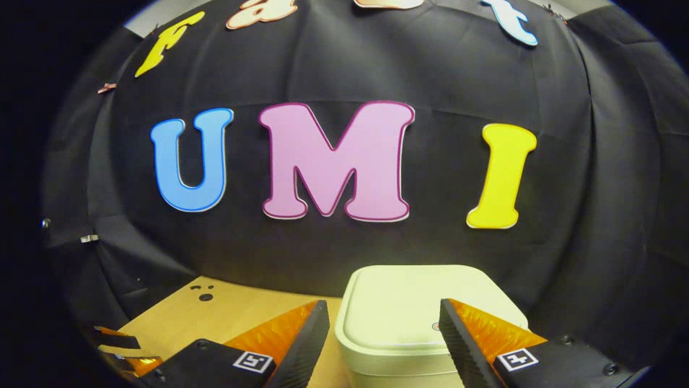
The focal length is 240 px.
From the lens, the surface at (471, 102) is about 424 mm away.
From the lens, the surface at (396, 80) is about 444 mm away.
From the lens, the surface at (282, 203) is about 552 mm away.
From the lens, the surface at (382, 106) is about 461 mm away.
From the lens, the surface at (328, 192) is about 528 mm away.
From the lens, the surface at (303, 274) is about 648 mm away.
